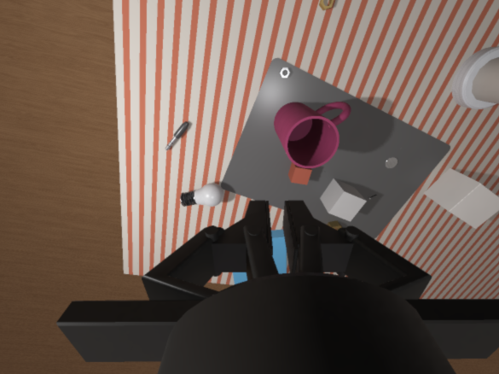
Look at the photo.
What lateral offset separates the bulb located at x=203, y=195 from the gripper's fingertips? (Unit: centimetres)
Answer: 10.0cm to the left
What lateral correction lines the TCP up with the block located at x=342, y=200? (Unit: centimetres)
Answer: 14.1cm to the right
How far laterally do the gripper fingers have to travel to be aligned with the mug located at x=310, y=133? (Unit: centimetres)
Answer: 8.1cm to the right
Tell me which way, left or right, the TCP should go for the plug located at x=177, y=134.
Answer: Left
